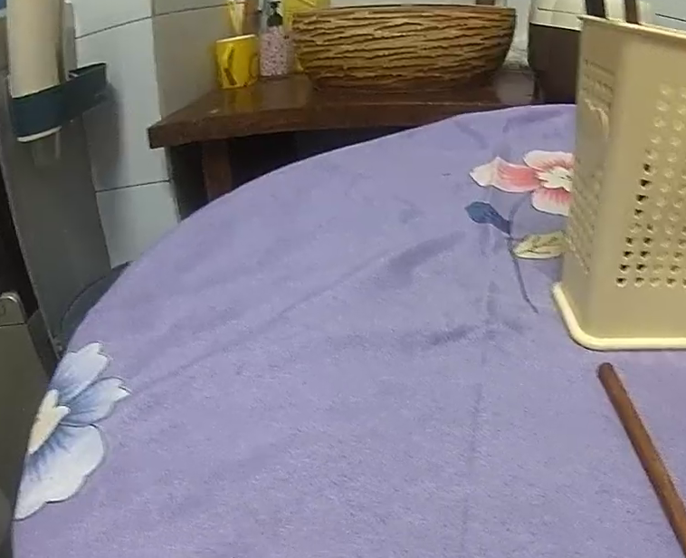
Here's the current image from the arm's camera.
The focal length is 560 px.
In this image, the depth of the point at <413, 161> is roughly 49 cm.
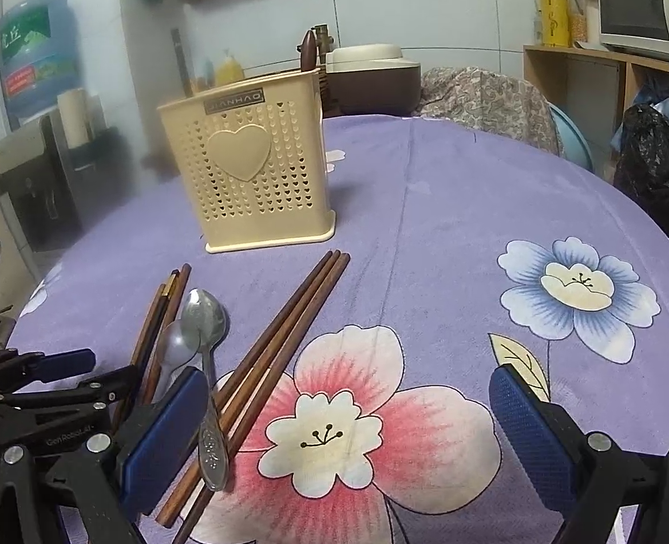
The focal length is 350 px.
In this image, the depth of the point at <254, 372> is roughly 21 cm.
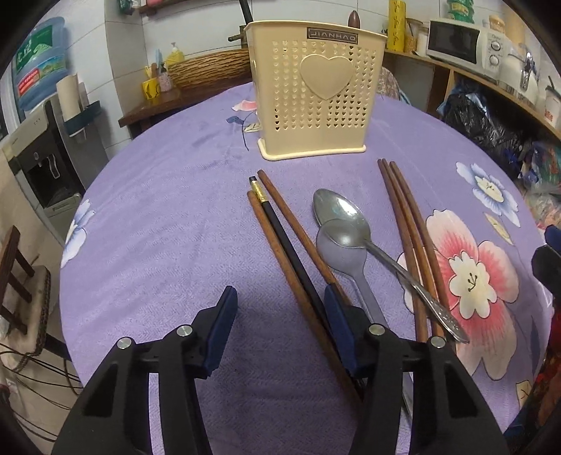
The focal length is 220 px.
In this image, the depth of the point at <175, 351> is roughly 6 cm.
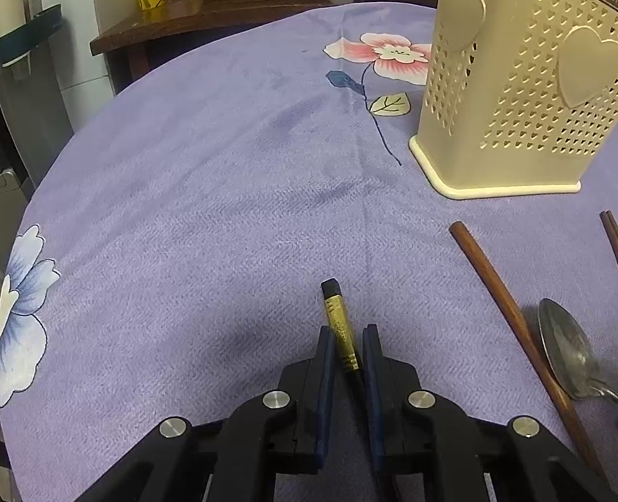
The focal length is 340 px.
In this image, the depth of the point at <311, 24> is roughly 38 cm.
